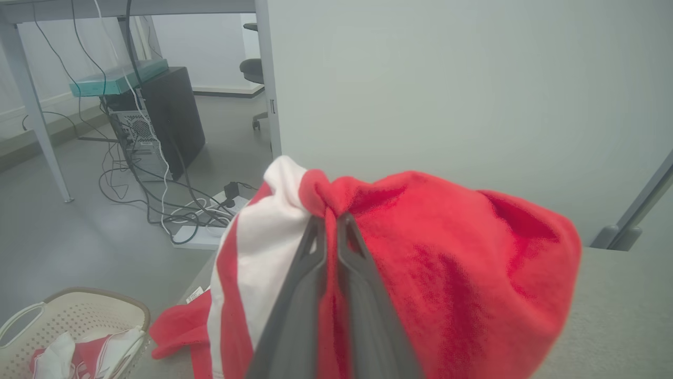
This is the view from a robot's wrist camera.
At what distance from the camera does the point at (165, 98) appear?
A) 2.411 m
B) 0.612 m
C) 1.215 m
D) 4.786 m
C
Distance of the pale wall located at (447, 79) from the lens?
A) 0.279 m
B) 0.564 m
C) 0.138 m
B
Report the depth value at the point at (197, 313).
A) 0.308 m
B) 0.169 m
A
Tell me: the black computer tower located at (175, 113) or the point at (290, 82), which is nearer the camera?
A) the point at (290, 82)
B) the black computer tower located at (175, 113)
A
